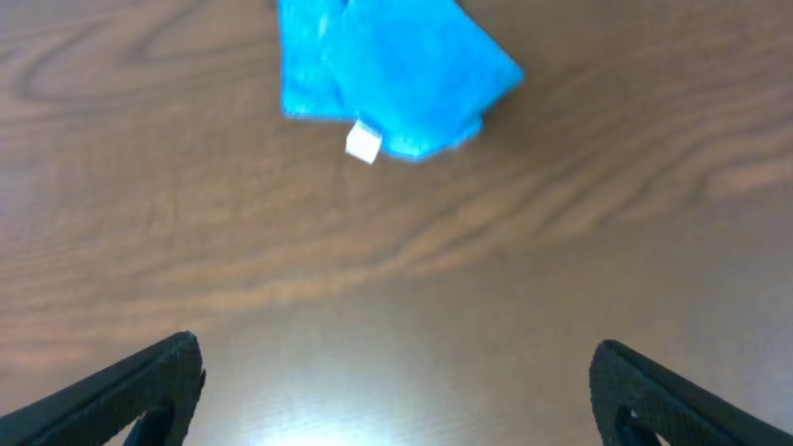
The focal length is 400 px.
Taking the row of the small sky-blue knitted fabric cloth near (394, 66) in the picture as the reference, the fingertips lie below it.
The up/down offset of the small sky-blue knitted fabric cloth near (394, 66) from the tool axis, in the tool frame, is 0.054 meters up.
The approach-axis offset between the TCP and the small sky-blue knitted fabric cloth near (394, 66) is 0.225 meters.
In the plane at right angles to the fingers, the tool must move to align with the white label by 0.020 meters to the left and 0.008 meters up.
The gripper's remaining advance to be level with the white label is 0.196 meters.
